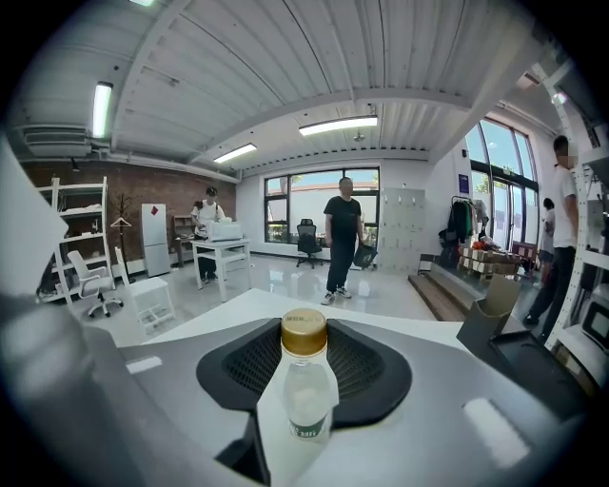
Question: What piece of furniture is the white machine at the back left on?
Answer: Table

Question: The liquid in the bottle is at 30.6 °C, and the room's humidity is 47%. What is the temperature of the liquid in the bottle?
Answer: 30.6 °C

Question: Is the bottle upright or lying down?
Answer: The bottle is upright.

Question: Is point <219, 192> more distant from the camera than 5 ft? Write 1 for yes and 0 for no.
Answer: 1

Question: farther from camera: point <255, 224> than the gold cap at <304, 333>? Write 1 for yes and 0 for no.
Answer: 1

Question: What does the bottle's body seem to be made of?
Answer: It seems to be made of clear plastic.

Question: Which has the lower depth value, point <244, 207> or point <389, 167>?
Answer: point <389, 167>

